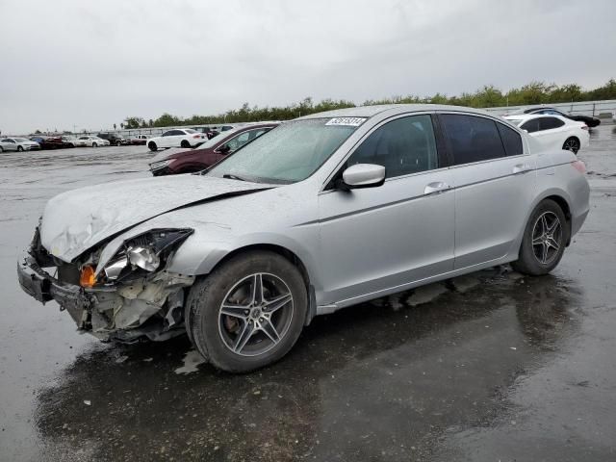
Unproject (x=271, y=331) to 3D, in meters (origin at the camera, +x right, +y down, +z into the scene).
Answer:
(-0.24, 0.66, 3.46)

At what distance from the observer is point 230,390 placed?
322 cm

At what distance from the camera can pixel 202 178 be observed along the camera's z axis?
14.3 ft

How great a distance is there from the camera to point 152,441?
273 cm

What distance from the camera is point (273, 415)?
293 centimetres

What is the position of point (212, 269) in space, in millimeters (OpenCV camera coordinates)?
(-572, 227, 3146)

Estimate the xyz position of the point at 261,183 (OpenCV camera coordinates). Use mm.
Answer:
(-343, -350, 3865)

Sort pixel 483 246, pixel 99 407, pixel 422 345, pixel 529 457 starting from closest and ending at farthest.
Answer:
pixel 529 457, pixel 99 407, pixel 422 345, pixel 483 246

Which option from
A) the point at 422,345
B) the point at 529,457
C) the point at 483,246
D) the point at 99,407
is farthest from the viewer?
the point at 483,246

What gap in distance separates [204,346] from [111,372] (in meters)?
0.81

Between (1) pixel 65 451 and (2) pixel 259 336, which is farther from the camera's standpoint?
(2) pixel 259 336

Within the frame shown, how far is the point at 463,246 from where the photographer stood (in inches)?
171

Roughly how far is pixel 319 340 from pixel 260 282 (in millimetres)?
844

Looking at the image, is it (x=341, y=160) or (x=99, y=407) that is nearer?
(x=99, y=407)

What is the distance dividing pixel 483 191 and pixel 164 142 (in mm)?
38193

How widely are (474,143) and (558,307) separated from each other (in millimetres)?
1539

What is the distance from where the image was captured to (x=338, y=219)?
3.61 m

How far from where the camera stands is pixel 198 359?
3.65 m

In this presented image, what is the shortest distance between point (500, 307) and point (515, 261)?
835 mm

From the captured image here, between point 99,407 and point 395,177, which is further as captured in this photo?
point 395,177

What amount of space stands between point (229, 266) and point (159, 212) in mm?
580

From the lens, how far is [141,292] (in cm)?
310

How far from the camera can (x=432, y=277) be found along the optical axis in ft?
13.8
